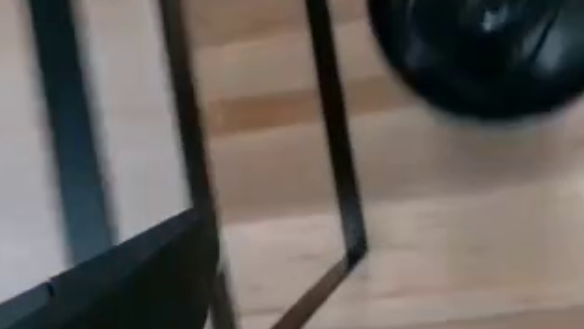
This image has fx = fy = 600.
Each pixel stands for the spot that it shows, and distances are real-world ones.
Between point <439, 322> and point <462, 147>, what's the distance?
85 mm.
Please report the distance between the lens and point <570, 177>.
260 mm.
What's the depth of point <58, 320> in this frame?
71 mm.
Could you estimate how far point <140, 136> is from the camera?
328 mm.
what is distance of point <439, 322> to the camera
287 mm.
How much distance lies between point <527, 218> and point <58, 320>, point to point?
238 mm.
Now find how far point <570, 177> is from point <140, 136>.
214 mm.
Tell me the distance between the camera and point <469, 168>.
275 mm.
